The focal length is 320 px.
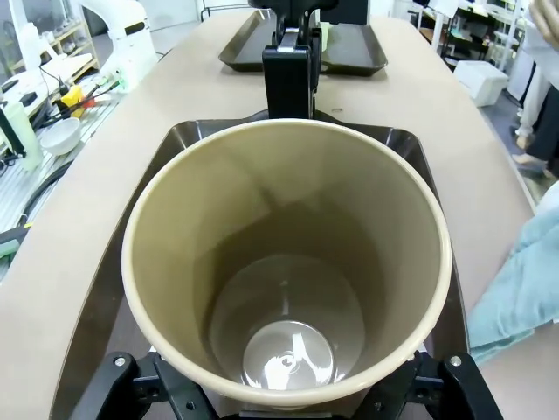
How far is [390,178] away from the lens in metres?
0.106

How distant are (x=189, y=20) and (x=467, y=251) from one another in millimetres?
4376

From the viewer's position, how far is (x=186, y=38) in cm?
64.7

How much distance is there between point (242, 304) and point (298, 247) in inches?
1.68

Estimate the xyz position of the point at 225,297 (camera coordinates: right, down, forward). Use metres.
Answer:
(-0.030, 0.041, 0.156)

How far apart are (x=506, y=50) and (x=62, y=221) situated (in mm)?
3405

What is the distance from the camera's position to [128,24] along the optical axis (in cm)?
64.0

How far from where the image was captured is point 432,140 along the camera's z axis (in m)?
0.360

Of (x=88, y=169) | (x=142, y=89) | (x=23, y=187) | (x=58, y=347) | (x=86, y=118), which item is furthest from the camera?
(x=86, y=118)

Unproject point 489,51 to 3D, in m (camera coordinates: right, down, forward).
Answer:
(1.924, -1.554, 2.231)

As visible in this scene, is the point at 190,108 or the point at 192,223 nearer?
the point at 192,223

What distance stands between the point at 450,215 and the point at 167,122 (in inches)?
14.54

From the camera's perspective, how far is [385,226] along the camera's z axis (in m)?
0.118

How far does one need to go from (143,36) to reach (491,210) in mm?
862

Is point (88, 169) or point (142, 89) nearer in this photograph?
point (88, 169)

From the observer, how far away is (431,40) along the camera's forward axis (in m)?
2.486

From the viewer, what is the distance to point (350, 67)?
0.456m

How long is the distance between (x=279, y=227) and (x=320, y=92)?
345 millimetres

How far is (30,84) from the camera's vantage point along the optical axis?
2.643 feet

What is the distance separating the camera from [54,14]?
221.0 cm

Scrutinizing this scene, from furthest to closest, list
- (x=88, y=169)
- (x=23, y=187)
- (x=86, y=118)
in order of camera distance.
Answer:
(x=86, y=118) → (x=23, y=187) → (x=88, y=169)

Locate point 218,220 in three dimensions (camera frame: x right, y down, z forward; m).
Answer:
(-0.028, 0.001, 0.132)

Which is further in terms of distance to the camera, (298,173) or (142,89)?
(142,89)
